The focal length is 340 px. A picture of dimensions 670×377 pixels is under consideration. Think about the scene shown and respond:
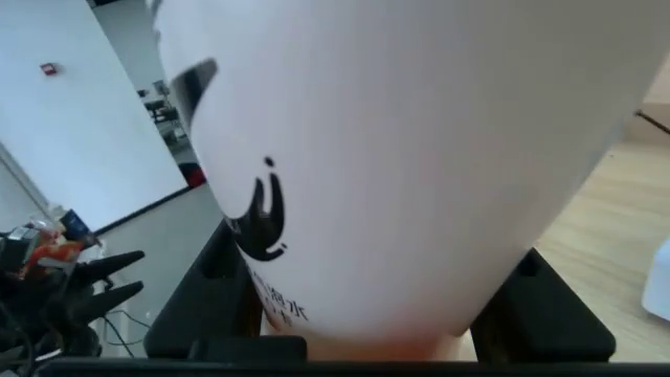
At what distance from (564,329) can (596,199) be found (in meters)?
0.397

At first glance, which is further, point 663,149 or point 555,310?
point 663,149

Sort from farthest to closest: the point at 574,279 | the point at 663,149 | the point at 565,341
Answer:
the point at 663,149
the point at 574,279
the point at 565,341

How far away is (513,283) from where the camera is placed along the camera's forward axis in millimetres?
77

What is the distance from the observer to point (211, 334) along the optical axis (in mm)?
67

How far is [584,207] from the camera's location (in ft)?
1.224

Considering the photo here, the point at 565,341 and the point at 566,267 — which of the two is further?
the point at 566,267

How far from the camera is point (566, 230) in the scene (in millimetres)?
354

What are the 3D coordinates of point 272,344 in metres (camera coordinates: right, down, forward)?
(-0.011, 0.029, 0.063)

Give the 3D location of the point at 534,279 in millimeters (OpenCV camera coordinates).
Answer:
(47, 21, 79)

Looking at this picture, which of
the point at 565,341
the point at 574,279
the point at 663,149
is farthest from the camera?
the point at 663,149

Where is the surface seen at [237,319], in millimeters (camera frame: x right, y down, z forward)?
(-20, 28, 71)

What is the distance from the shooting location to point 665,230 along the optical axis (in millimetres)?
316

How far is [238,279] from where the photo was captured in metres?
0.079

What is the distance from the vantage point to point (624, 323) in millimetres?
260

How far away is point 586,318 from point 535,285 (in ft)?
0.035

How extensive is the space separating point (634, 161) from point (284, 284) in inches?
20.19

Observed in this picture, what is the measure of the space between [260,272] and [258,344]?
0.55 inches

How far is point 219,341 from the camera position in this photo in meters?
0.063

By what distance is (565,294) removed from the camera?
75 mm

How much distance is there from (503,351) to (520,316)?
0.038ft
